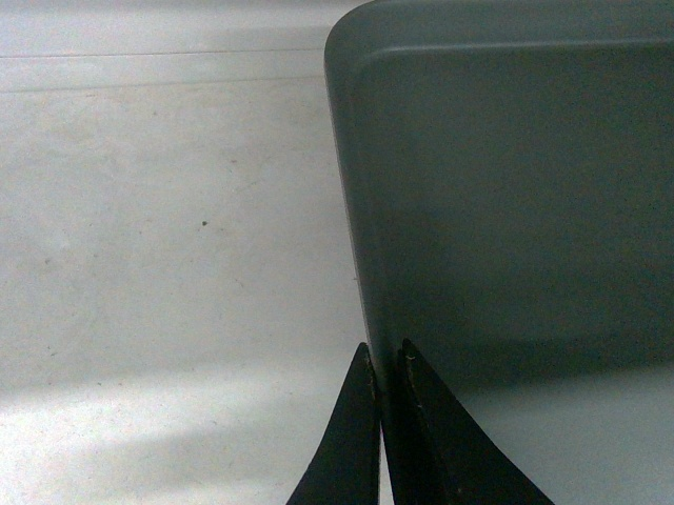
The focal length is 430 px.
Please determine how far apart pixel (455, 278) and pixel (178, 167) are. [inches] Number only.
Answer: 7.7
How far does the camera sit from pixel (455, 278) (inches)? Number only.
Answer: 4.5
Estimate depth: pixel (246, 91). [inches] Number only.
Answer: 12.0
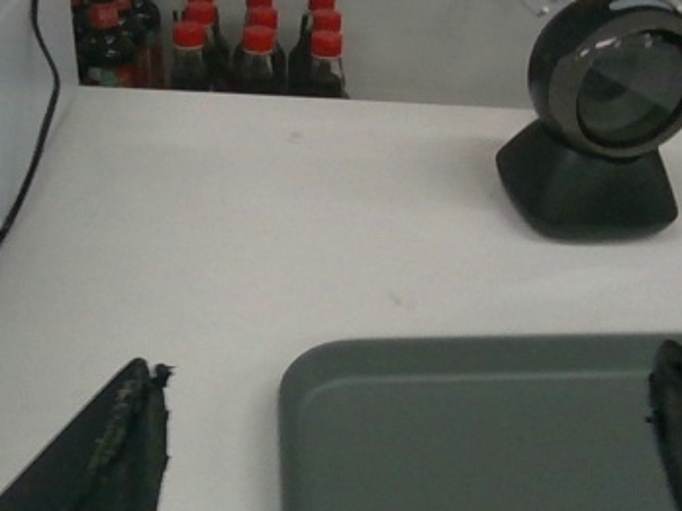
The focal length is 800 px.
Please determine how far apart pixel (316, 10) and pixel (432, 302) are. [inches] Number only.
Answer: 20.5
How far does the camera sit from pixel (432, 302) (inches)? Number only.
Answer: 16.1
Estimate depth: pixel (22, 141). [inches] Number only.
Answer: 16.7
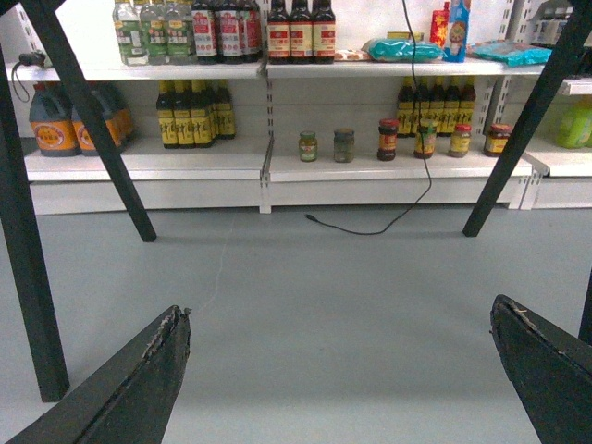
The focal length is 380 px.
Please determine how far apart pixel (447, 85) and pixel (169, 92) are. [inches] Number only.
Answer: 42.5
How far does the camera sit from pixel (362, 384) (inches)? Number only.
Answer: 29.4
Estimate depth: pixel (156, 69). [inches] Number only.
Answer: 43.4
